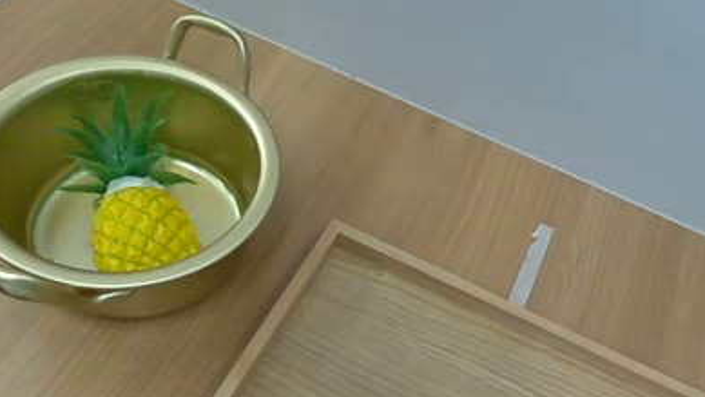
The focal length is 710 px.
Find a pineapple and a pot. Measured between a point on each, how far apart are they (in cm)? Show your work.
Pineapple: pixel (144, 229), depth ≈ 37.5 cm
Pot: pixel (29, 227), depth ≈ 41.1 cm
Difference across the image ≈ 8.3 cm
Depth difference = 41.1 − 37.5 = 3.6 cm
Straight-line distance = √(difference across the image² + depth difference²) = √(8.3² + 3.6²) = 9.0 cm
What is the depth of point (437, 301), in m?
0.446
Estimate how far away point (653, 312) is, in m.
0.486
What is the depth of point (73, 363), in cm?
38.6
